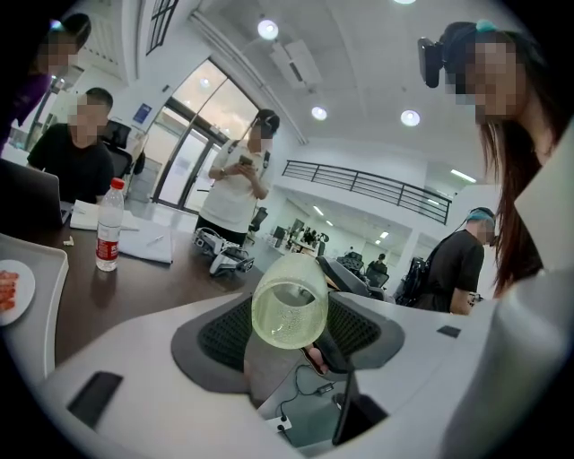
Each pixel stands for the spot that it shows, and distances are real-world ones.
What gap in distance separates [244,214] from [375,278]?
10.106 ft

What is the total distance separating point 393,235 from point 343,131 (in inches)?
162.45

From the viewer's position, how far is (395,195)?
10.964 feet

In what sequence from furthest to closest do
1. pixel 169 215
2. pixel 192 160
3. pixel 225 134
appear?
pixel 225 134, pixel 192 160, pixel 169 215

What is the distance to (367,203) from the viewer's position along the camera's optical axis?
12.333 ft

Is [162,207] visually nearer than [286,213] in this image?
Yes

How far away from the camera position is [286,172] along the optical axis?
17.859 feet

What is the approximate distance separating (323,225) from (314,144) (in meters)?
3.458

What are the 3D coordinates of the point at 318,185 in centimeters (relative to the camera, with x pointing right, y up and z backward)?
(106.1, 149.7, -464.8)

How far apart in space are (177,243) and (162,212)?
3.503m

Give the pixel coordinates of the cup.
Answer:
(289, 297)

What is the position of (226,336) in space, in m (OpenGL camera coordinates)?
(-0.036, -0.063, -0.061)

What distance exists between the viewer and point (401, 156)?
3.340 m

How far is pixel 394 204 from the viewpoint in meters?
3.357

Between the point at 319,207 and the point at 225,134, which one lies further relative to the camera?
the point at 319,207

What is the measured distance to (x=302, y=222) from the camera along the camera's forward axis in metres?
6.004

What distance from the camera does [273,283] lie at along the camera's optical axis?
0.090m

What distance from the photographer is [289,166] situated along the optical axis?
5.448m
